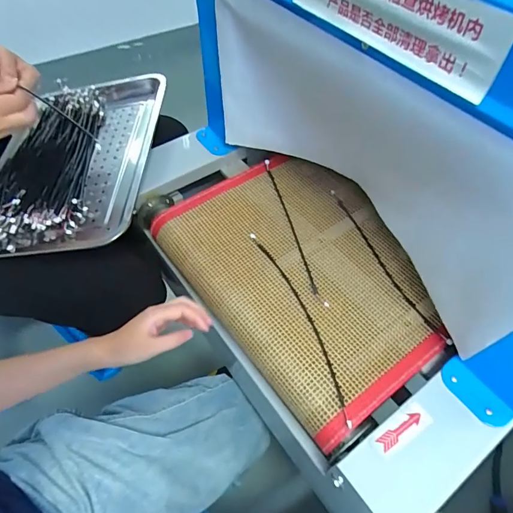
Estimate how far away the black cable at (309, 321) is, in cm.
50.3
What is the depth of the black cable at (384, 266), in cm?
55.8
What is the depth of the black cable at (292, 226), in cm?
58.8
